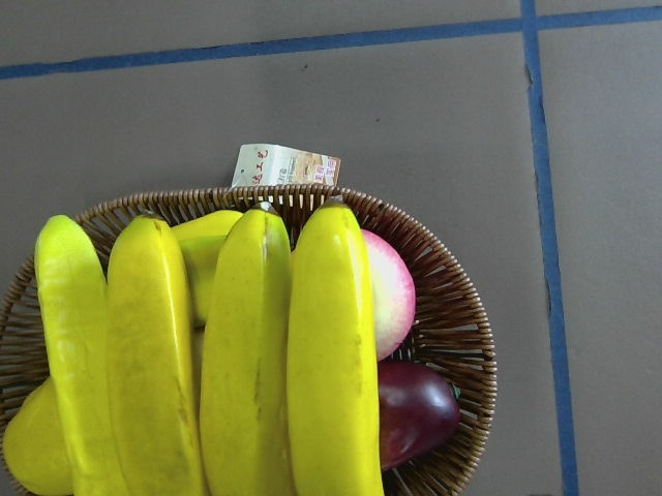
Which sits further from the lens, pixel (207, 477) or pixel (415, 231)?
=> pixel (415, 231)
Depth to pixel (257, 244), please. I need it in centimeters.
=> ~24.0 centimetres
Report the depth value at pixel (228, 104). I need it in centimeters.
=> ~34.8 centimetres
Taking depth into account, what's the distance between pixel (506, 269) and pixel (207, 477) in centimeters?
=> ~22.6 centimetres
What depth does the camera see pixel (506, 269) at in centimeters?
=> ~32.8 centimetres
